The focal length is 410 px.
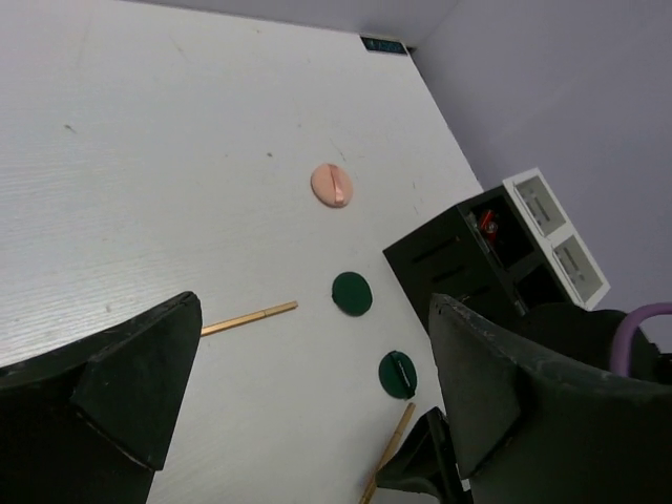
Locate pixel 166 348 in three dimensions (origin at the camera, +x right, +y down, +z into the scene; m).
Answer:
(-0.047, 0.027, 0.119)

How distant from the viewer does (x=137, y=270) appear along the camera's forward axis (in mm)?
366

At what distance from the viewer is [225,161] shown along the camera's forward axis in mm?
459

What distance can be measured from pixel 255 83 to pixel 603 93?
504 mm

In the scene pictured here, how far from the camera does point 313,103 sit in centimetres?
57.2

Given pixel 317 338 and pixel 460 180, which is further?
pixel 460 180

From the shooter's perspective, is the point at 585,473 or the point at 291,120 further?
the point at 291,120

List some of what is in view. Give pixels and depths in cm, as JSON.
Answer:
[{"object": "black compartment box", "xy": [473, 252], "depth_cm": 43.4}]

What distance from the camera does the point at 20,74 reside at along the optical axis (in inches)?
14.83

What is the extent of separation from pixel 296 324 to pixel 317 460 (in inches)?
5.13

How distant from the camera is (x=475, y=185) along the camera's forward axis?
0.709 meters

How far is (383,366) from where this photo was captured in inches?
18.17

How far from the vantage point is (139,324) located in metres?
0.109

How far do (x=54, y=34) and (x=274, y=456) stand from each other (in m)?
0.462

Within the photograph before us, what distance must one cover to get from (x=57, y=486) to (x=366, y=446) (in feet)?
1.261

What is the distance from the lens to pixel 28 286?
0.319 meters

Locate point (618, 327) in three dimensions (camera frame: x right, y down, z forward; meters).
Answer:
(0.159, 0.039, 0.223)

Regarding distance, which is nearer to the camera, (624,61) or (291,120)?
(291,120)
